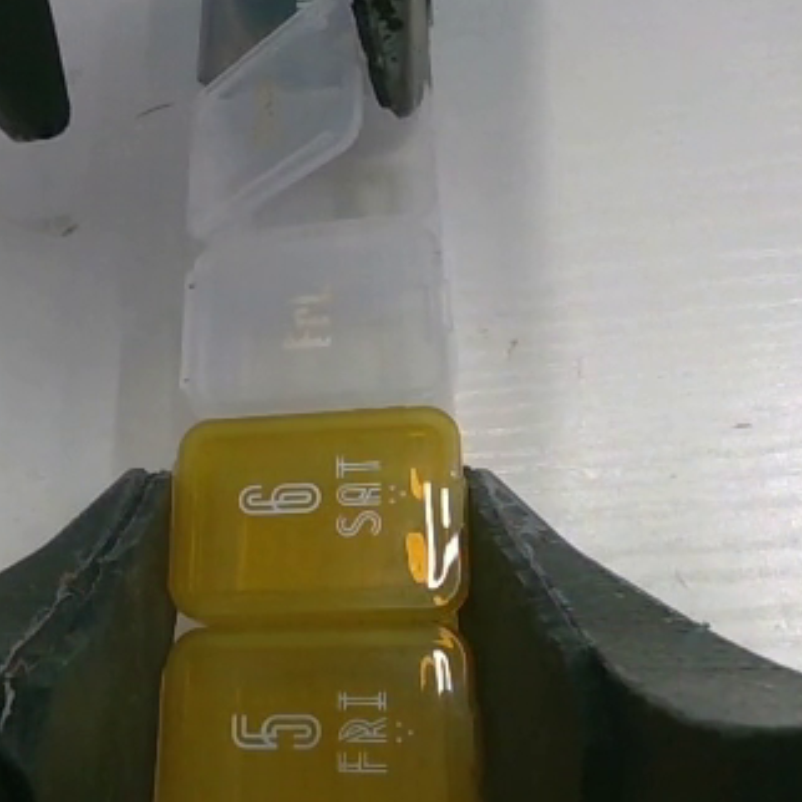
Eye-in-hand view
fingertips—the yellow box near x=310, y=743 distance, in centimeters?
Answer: I'd put it at 4.0 cm.
